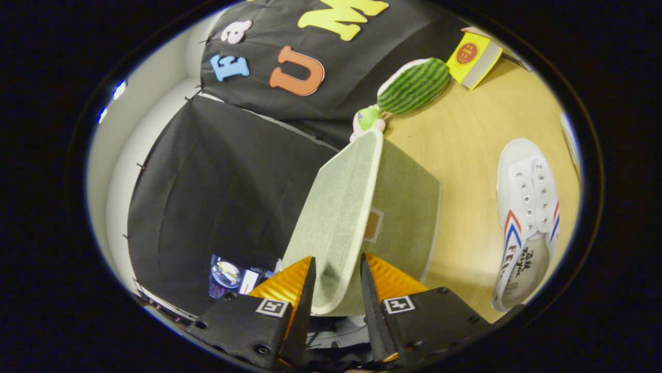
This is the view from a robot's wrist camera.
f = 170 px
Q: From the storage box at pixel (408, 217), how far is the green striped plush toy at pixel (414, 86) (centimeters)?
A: About 40.7 cm
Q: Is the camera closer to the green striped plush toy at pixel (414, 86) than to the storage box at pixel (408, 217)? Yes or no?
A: No
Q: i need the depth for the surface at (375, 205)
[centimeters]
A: About 17.1 cm
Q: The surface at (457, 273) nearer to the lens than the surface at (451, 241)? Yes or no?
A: Yes
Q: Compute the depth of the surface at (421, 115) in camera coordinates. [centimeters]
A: About 41.4 cm
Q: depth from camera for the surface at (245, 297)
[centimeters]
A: About 6.1 cm
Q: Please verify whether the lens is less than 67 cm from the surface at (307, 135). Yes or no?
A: No
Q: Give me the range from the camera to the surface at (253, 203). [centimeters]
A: About 90.7 cm
